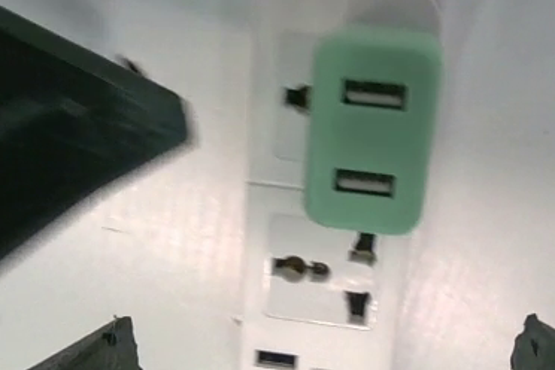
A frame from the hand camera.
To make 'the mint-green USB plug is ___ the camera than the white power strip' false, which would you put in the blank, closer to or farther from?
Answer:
farther from
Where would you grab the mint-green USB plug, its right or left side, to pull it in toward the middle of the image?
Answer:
left
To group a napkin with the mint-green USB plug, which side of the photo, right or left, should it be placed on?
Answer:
right
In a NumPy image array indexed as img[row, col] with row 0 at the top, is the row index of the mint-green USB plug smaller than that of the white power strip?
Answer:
yes
